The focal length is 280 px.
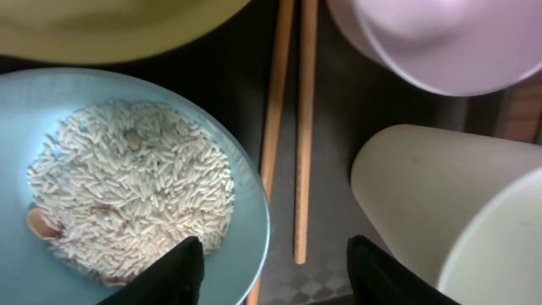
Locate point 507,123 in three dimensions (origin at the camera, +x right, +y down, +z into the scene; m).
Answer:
(0.156, -0.020, 0.182)

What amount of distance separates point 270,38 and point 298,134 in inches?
1.99

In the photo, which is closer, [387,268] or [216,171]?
[387,268]

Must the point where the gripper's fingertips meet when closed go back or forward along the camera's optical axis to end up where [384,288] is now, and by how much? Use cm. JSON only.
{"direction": "back", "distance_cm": 2.8}

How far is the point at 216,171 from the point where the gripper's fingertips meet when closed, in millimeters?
51

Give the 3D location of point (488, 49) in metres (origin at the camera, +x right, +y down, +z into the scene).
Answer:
(0.098, -0.047, 0.124)

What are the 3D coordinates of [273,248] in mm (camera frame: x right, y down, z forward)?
(0, 60, 172)

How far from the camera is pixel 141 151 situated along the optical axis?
0.12 m

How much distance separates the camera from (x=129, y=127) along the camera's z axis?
0.399 feet

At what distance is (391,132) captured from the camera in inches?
5.81

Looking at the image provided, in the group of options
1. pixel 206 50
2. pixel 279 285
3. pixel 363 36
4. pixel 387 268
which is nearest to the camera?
pixel 387 268

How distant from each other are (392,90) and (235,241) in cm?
11.8

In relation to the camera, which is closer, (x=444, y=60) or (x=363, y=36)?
(x=363, y=36)

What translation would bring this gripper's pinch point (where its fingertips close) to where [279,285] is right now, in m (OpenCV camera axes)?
(0.005, 0.054, 0.087)

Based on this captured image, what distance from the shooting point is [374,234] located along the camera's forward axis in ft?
0.61

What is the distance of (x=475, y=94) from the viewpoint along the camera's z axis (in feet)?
0.36

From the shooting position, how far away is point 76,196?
0.12 metres

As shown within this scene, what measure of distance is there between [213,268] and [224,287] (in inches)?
0.48

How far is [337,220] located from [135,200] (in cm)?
11.8

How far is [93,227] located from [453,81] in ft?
0.56

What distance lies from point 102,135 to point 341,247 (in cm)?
15.4

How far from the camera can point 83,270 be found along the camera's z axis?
0.431ft

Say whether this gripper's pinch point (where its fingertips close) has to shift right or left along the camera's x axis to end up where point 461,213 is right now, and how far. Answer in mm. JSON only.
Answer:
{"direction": "right", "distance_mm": 60}

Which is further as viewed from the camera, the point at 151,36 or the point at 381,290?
the point at 151,36

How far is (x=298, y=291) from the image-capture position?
7.42 inches

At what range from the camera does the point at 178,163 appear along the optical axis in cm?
12.6

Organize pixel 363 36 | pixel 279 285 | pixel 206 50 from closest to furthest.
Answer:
pixel 363 36 → pixel 206 50 → pixel 279 285
